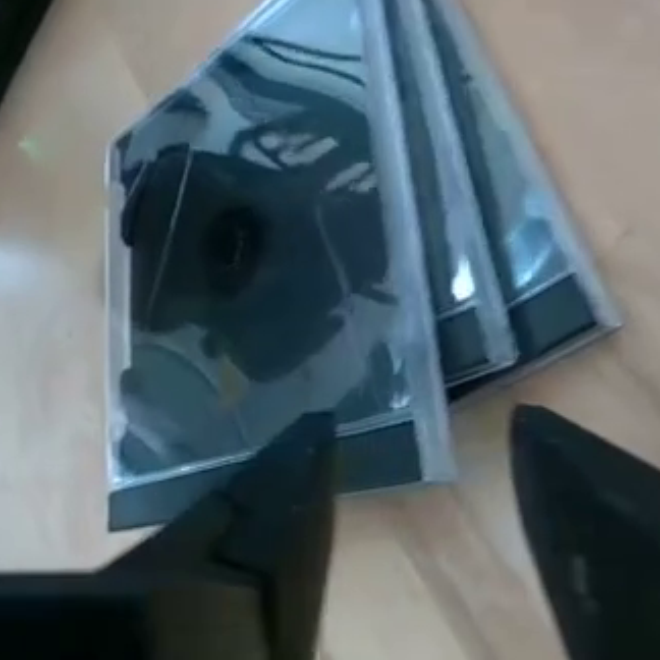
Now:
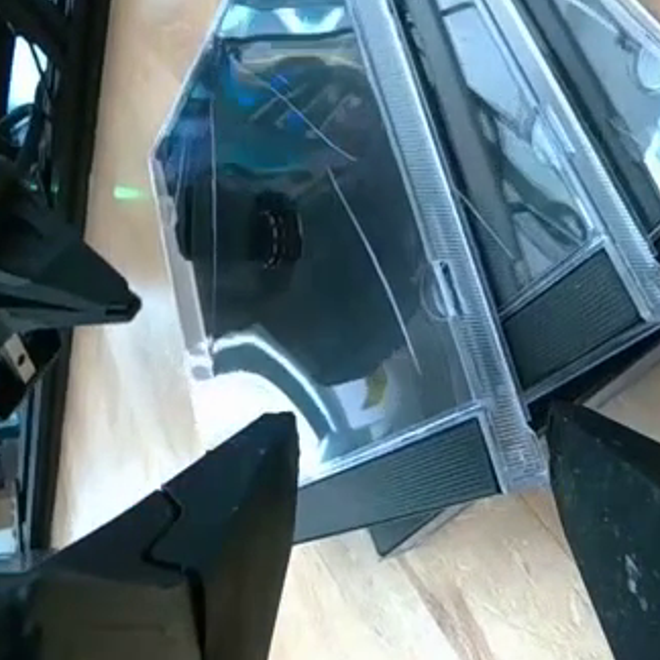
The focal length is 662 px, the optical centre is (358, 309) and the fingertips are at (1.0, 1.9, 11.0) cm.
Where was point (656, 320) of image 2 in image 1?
[496, 363]
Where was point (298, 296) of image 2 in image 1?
[248, 301]
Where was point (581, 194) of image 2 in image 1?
[471, 268]
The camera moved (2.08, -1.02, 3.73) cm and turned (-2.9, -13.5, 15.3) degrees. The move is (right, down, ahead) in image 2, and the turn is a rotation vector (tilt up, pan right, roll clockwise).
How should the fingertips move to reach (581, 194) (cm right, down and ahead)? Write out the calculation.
In image 1: (471, 268)
Lens distortion: small
With the camera's turn undone = (471, 268) rotated by (2.9, 13.5, -15.3) degrees = (620, 178)
Shift in x = 620 - 581 = 39 px
Pixels from centre = 620 - 358 = 262 px
Depth = (focal length · move right - pixels from centre · move ahead) / shift = (662 · 2.08 - 262 · 3.73) / 39 = (1376.96 - 977.26) / 39 = 399.7 / 39 = 10.2 cm
Right of the camera = (x - centre x) · depth / focal length = (581 - 358) · 10.2 / 662 = 3.4 cm
Down from the camera = (y - centre y) · depth / focal length = (194 - 309) · 10.2 / 662 = -1.8 cm
From the fingertips = (right, down, depth) - fingertips = (3.4, -1.8, 10.2) - (1.0, 1.9, 11.0) = (2.4, -3.7, -0.8) cm
Between the fingers? no
